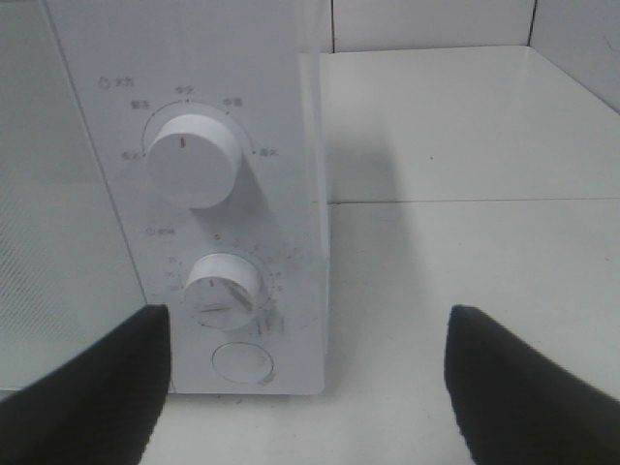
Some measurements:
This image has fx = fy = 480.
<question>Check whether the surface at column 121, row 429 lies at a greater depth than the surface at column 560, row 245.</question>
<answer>No</answer>
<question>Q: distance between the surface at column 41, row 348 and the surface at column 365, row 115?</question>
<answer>55.5 cm</answer>
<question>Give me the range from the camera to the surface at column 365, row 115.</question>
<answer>73.3 cm</answer>
